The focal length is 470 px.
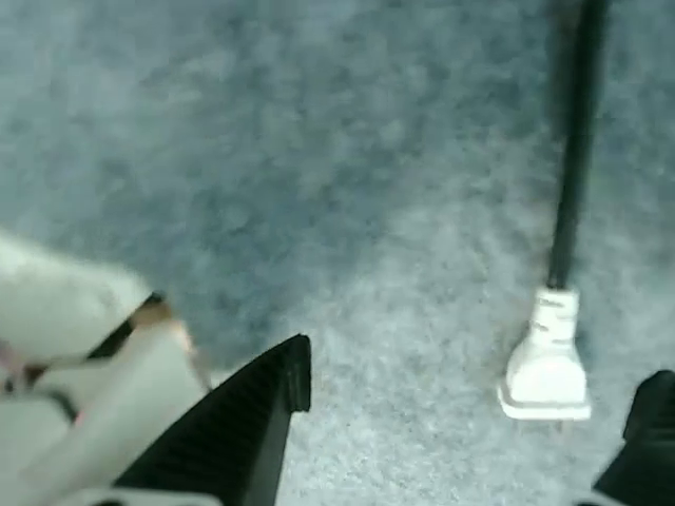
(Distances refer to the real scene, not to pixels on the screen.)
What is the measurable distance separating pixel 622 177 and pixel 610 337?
0.046 m

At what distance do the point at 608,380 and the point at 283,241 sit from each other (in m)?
0.100

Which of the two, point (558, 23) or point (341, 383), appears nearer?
point (558, 23)

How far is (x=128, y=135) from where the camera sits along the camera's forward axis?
118 mm

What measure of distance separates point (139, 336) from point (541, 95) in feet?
0.416

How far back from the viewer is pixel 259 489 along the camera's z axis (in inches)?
3.50

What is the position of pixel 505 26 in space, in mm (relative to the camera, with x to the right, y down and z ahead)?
(33, -47, 99)

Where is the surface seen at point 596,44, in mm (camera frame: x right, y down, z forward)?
(51, -43, 99)

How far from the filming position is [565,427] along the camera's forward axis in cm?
14.7

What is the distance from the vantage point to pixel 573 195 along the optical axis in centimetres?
11.4

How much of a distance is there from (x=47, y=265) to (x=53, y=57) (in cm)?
5.7

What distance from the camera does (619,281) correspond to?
0.122 meters

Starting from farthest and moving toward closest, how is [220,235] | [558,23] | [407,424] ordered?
[407,424] → [220,235] → [558,23]

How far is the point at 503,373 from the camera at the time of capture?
0.140 metres

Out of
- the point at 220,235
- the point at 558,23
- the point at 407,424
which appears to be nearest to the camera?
the point at 558,23

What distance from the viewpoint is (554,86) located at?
10.4 cm

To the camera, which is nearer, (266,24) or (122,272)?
(266,24)

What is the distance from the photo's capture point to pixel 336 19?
10.2 centimetres

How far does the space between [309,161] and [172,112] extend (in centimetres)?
3.5

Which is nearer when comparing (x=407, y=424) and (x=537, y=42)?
(x=537, y=42)

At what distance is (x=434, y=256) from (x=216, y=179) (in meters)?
0.059

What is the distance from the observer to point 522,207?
0.382ft

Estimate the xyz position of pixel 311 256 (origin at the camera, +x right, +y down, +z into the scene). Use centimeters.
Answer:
(-1.0, 0.1, 12.8)
